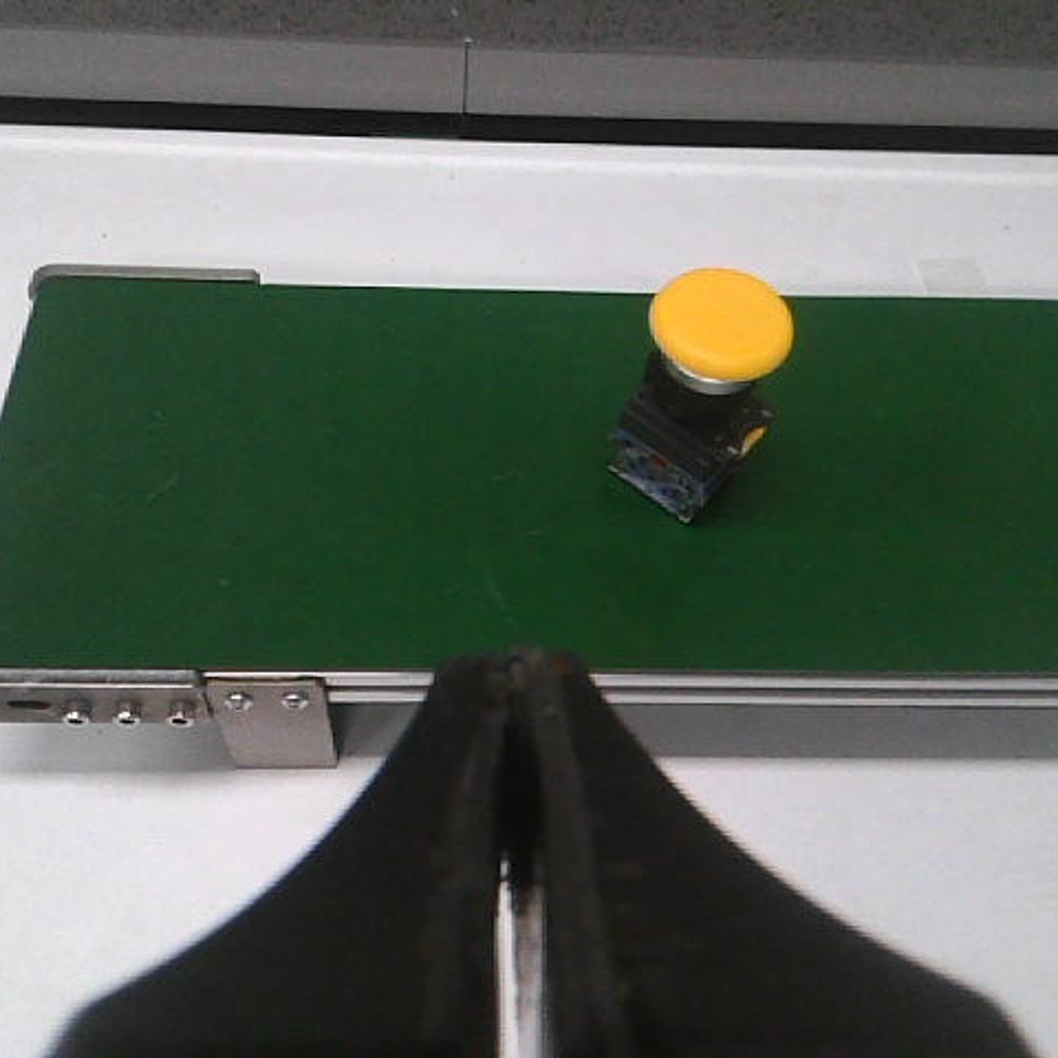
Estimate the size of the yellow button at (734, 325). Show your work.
Actual size ~ 3.7 cm
Endpoints: (651, 325), (792, 325)
Size in the image = 792 - 651 = 141 px
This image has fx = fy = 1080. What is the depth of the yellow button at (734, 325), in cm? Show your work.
Depth = focal length * actual size / size in the image = 1080 * 3.7 / 141 = 28.3 cm
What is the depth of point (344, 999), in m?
0.060
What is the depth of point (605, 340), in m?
0.378
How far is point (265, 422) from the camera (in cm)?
35.2
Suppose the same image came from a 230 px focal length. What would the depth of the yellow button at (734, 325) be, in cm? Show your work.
Depth = focal length * actual size / size in the image = 230 * 3.7 / 141 = 6.0 cm
